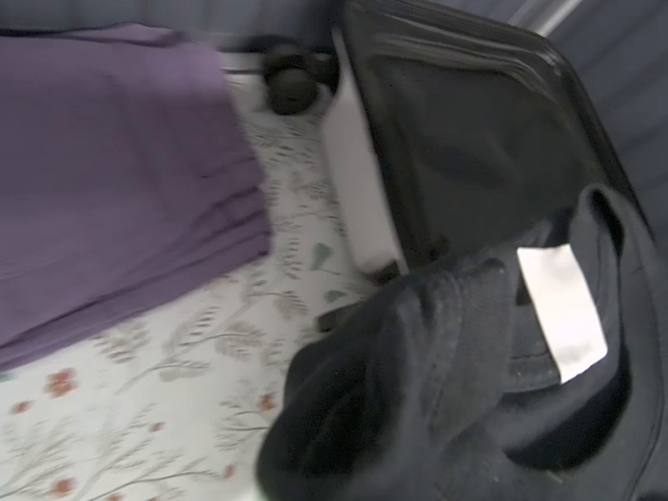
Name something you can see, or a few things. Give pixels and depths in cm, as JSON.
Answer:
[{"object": "folded purple garment", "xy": [1, 208], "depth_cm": 30.4}]

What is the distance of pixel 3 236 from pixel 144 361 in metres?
0.123

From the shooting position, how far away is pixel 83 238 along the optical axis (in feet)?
1.036

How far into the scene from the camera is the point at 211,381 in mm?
336

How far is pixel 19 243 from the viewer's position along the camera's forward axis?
30.1 centimetres

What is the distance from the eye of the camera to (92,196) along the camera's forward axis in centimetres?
32.7

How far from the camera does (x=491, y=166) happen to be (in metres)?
0.431

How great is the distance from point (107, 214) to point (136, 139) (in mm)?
67

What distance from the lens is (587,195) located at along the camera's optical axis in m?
0.209

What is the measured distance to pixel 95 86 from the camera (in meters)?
0.348

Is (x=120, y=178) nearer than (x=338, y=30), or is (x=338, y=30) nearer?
(x=120, y=178)

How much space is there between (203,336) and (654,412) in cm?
30.1

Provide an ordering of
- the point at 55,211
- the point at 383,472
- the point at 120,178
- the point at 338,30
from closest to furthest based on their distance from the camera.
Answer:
the point at 383,472 < the point at 55,211 < the point at 120,178 < the point at 338,30

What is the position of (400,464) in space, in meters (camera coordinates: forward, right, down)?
(0.082, 0.013, 0.039)

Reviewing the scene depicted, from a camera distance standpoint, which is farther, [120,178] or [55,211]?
[120,178]

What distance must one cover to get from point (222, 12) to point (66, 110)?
17.9 centimetres

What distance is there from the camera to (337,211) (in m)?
0.433

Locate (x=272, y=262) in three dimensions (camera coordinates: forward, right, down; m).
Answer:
(0.388, -0.055, 0.009)
